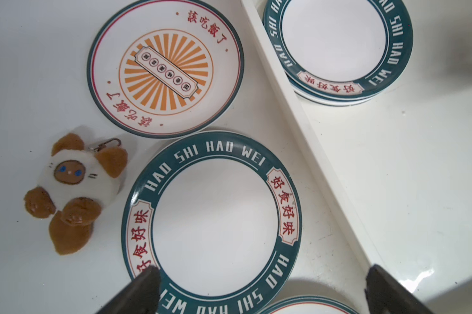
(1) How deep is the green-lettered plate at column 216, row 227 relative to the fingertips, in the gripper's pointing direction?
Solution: 4.5 inches in the pointing direction.
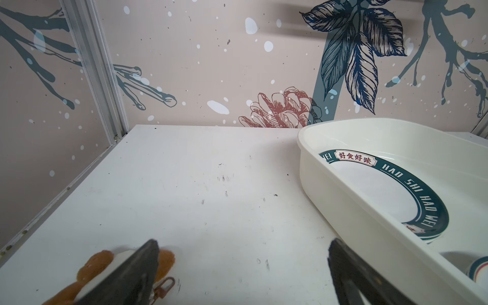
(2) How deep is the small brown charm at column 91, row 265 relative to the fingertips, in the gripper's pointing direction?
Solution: 1.4 inches in the pointing direction.
